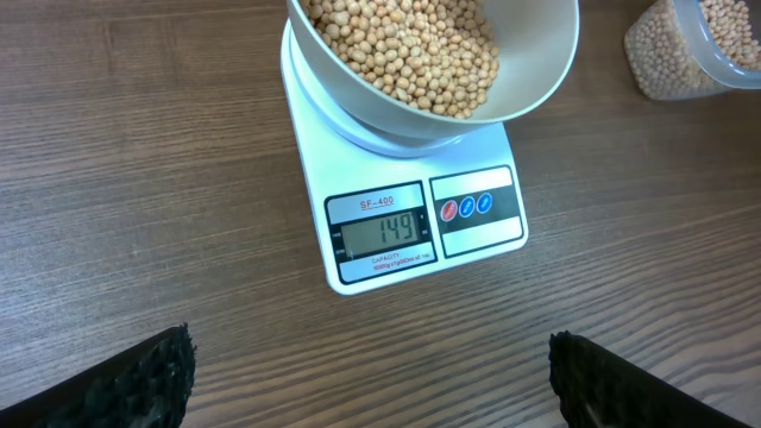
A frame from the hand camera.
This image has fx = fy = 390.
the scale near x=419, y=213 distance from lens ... 26cm
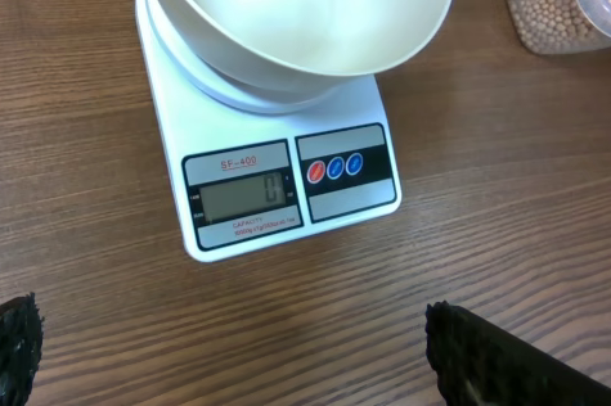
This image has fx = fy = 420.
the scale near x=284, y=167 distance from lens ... 26cm
